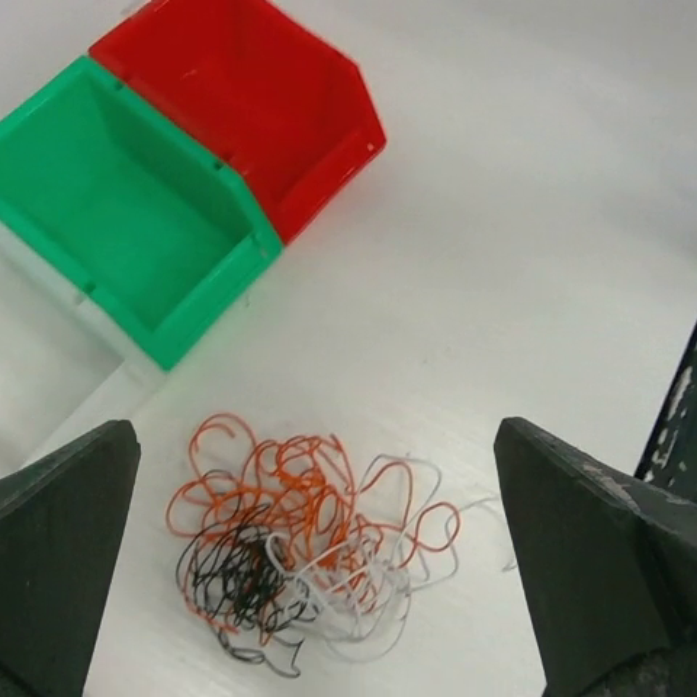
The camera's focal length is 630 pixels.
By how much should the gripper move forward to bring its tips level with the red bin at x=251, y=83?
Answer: Still 40 cm.
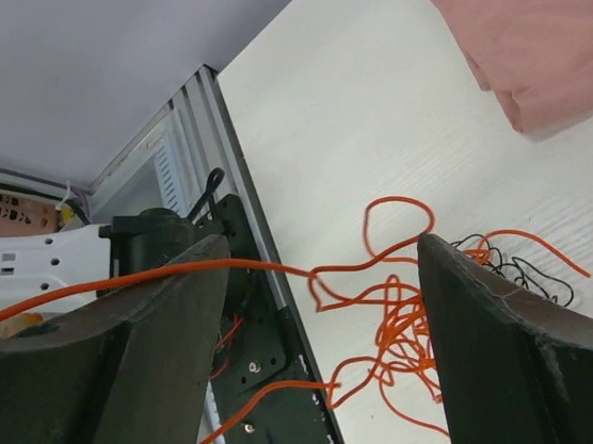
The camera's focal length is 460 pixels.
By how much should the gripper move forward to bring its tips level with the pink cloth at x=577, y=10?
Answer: Still 22 cm.
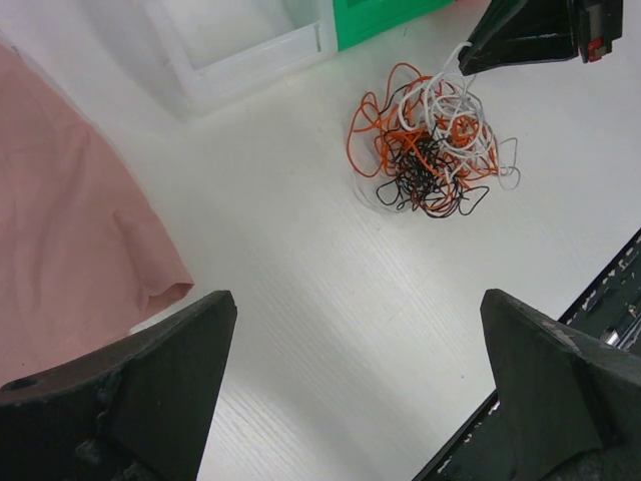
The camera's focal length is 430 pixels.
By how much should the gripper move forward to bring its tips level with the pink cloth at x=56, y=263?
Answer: Still 9 cm.
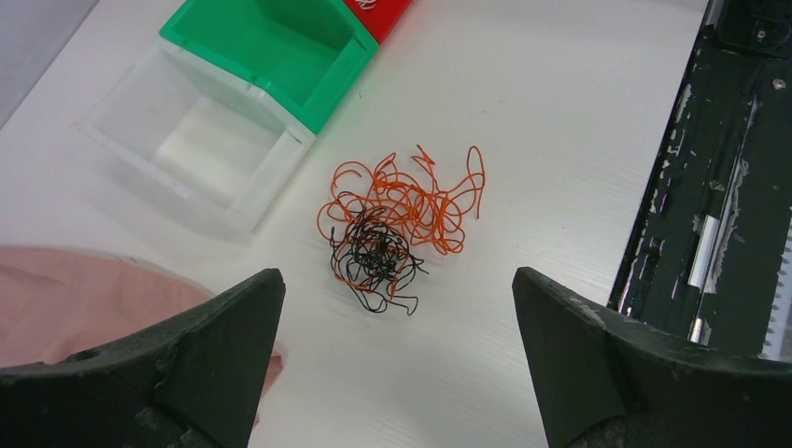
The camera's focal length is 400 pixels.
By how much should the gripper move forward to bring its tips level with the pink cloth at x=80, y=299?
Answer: Still 10 cm.
